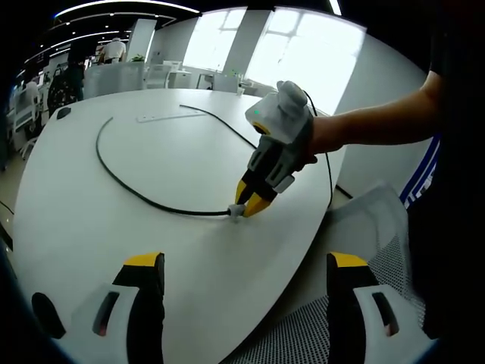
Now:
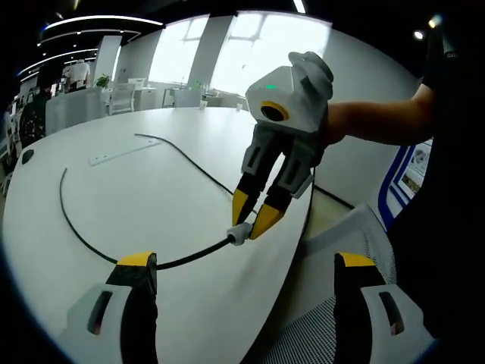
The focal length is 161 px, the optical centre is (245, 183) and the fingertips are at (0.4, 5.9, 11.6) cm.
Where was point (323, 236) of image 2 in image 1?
[348, 207]
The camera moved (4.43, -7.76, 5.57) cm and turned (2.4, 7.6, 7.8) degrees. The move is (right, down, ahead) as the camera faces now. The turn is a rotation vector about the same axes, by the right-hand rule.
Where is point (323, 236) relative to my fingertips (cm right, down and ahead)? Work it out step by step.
In image 1: (348, 207)
Lens distortion: too large to triangulate
Depth by eye ≈ 31.3 cm
Right of the camera ≈ 17.6 cm
Down from the camera ≈ 11.9 cm
Offset = (right, down, depth) - fingertips = (17.6, 11.9, 31.3) - (0.4, 5.9, 11.6) = (17.2, 6.0, 19.7) cm
Would the fingertips close on that exact spot? no
